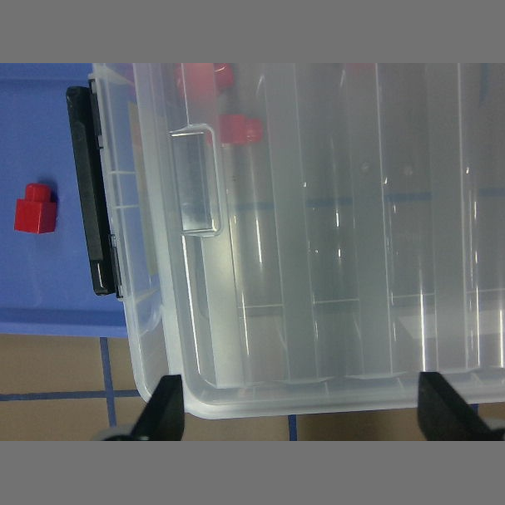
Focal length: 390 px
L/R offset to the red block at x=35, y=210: Left 0.29 meters
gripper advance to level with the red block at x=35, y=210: 0.30 meters
